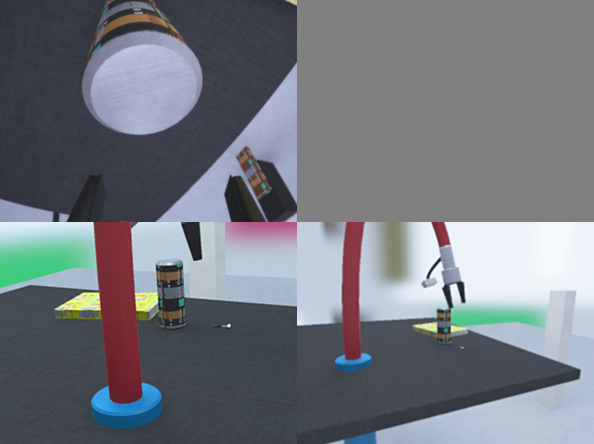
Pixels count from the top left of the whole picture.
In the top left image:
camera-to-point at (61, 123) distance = 264 mm
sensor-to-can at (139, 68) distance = 86 mm
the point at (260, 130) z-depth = 1686 mm
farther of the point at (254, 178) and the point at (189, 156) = The point at (254, 178)
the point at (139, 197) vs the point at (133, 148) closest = The point at (133, 148)
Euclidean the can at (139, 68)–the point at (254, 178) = 1789 mm
